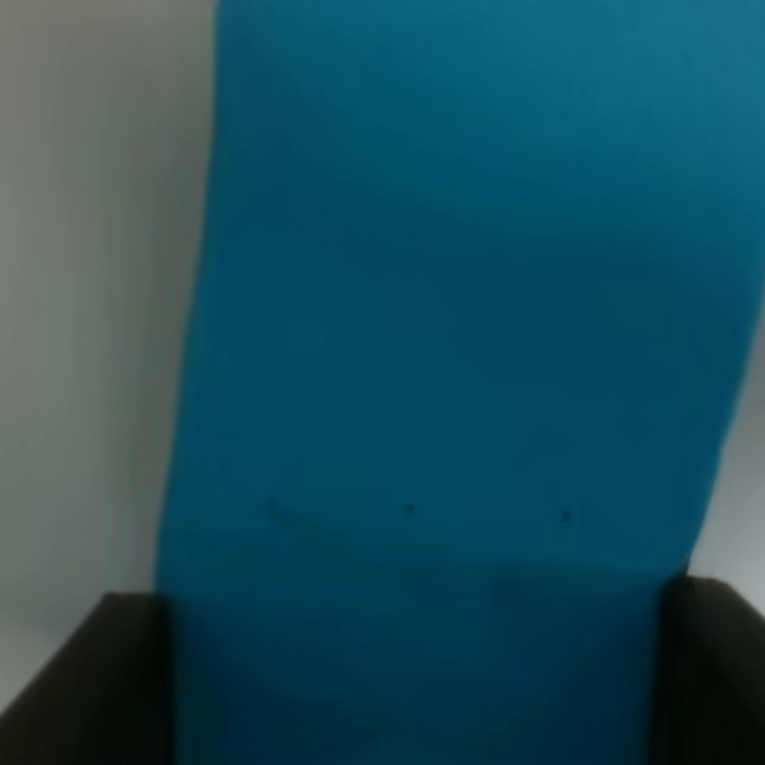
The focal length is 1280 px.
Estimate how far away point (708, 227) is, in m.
0.111
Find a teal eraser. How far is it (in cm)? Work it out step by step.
Pixel: (503, 257)
Opposite edges: (186, 349), (732, 409)
Apparent size = √((732 - 186)² + (409 - 349)²) = 549 px
True size ≈ 4.9 cm
Depth = focal length · true size / apparent size = 1280 · 4.9 / 549 = 11.4 cm
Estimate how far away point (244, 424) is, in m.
0.113
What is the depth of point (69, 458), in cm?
12.3
